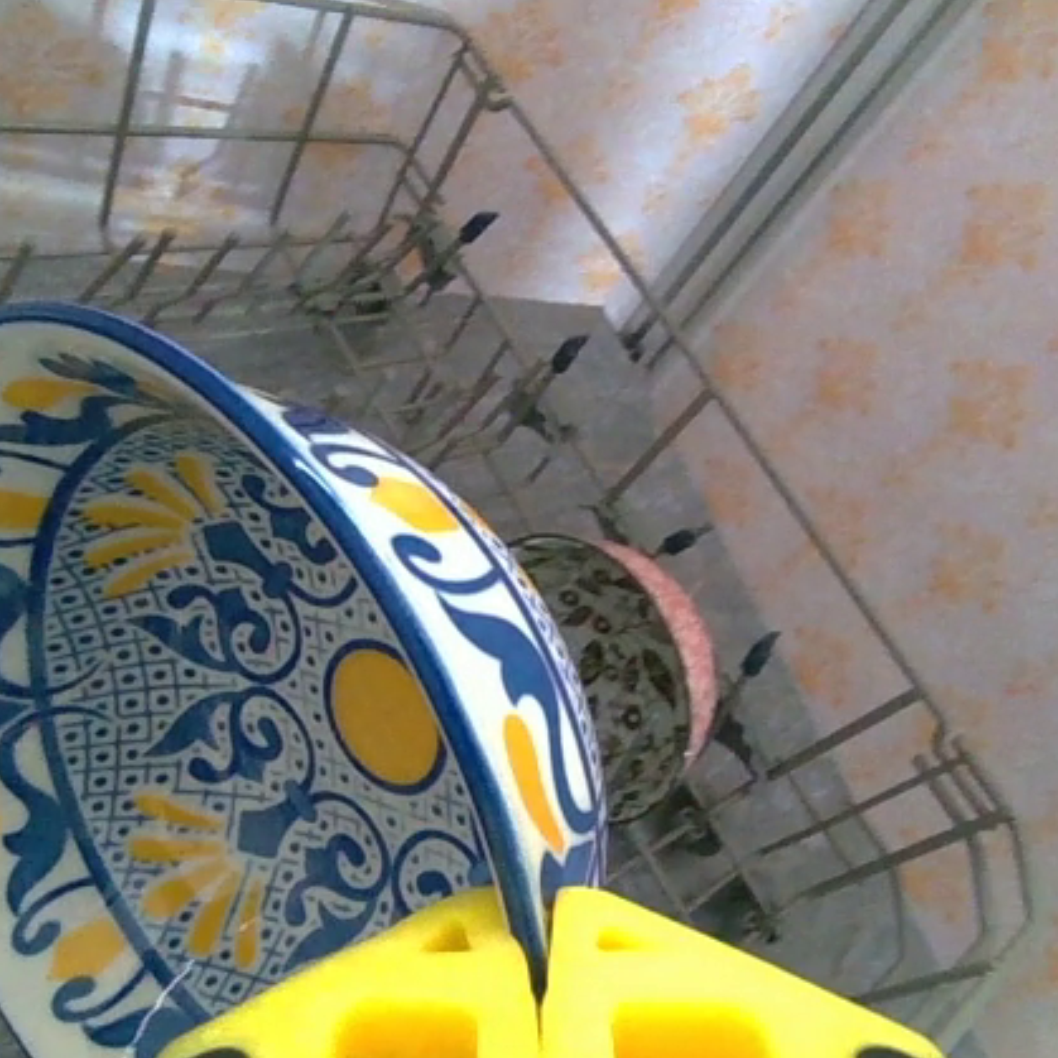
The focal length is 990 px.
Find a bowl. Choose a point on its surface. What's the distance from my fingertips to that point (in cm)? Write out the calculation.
Where the fingertips would meet: pixel (552, 941), depth: about 9.3 cm
Bowl: pixel (635, 635), depth: about 34.3 cm
Forward = object depth - fingertip depth = 34.3 - 9.3 = 25.0 cm
Right of the fingertips: about 3.0 cm
Down from the fingertips: about -1.3 cm
Distance = sqrt(forward^2 + right^2 + down^2) = sqrt(25.0^2 + 3.0^2 + (-1.3)^2) = 25.2 cm
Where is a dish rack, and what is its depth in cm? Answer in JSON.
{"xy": [367, 294], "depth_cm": 54.0}
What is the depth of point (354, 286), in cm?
54.7
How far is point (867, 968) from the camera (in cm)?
49.7
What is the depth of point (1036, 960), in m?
0.546
